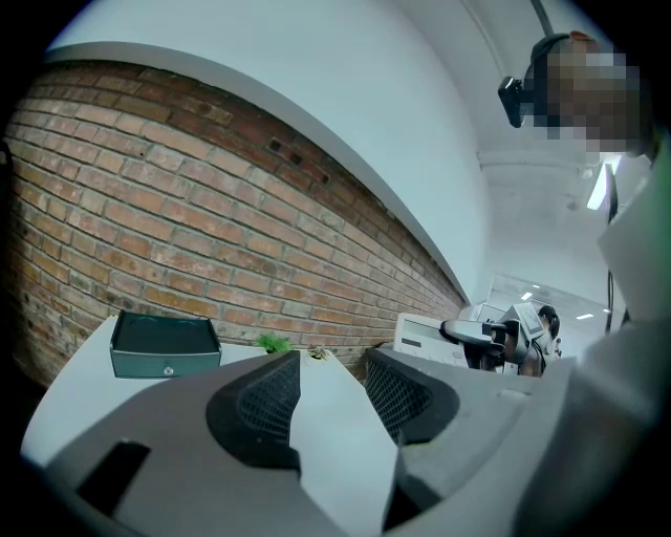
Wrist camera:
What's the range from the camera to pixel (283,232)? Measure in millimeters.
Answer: The depth is 488mm.
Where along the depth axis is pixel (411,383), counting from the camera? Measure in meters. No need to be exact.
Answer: Roughly 0.07m.
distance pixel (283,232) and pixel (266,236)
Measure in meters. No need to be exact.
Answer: Roughly 0.06m in a straight line.
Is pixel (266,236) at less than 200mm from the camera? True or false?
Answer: false
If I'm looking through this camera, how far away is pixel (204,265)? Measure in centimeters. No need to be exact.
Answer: 38cm or so.
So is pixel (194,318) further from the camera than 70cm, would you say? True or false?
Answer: false
